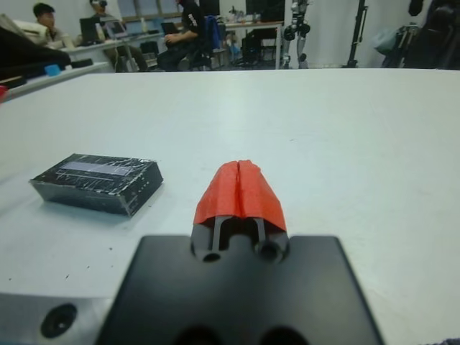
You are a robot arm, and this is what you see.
| length of the lid | 0.124 meters |
| the lid z-depth | 0.197 meters |
